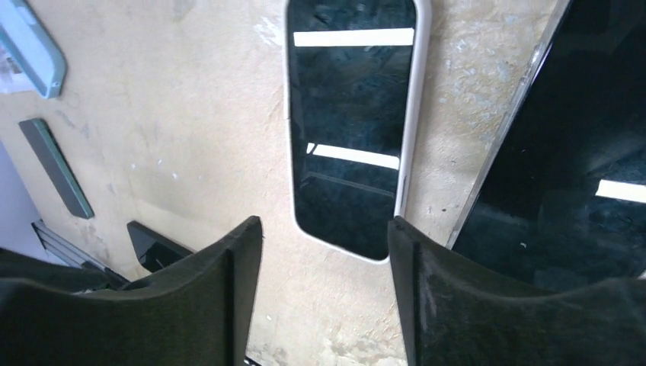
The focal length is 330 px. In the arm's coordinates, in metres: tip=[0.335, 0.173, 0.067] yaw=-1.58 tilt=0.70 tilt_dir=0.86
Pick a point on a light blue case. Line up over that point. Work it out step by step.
Light blue case: pixel (30, 46)
Going straight down, the gripper lands at: (370, 185)
Error right in the image ≈ -0.391 m
Error up in the image ≈ 0.060 m
Image right, in the arm's axes = (cos(yaw), sin(yaw)) = (cos(-1.58), sin(-1.58)) = (-0.009, -1.000)
Image up, in the arm's axes = (-sin(yaw), cos(yaw)) = (1.000, -0.009)
Move = error right × image right + error up × image up = -0.391 × (-0.009, -1.000) + 0.060 × (1.000, -0.009) = (0.064, 0.390) m
Goal = tip + move = (0.335, 0.173) + (0.064, 0.390) = (0.399, 0.563) m
Distance to move = √(0.064² + 0.390²) = 0.395 m
Already lined up (within 0.02 m)? 0.395 ≥ 0.02, so no
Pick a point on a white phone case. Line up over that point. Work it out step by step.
White phone case: pixel (352, 122)
Going straight down, the gripper lands at: (370, 185)
Error right in the image ≈ -0.011 m
Error up in the image ≈ 0.034 m
Image right, in the arm's axes = (cos(yaw), sin(yaw)) = (cos(-1.58), sin(-1.58)) = (-0.009, -1.000)
Image up, in the arm's axes = (-sin(yaw), cos(yaw)) = (1.000, -0.009)
Move = error right × image right + error up × image up = -0.011 × (-0.009, -1.000) + 0.034 × (1.000, -0.009) = (0.034, 0.011) m
Goal = tip + move = (0.335, 0.173) + (0.034, 0.011) = (0.369, 0.184) m
Distance to move = √(0.034² + 0.011²) = 0.036 m
Already lined up (within 0.02 m)? 0.036 ≥ 0.02, so no
